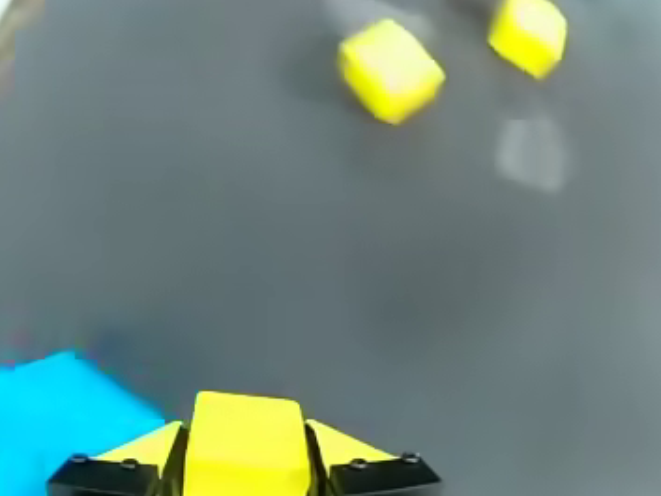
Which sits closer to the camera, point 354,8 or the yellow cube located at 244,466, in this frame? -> yellow cube located at 244,466
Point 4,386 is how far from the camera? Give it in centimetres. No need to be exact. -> 12
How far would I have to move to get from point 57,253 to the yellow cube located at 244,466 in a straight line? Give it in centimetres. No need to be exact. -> 18
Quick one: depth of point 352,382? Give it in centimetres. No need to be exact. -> 19
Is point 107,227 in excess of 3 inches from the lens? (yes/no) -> yes
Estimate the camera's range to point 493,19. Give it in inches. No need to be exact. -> 8
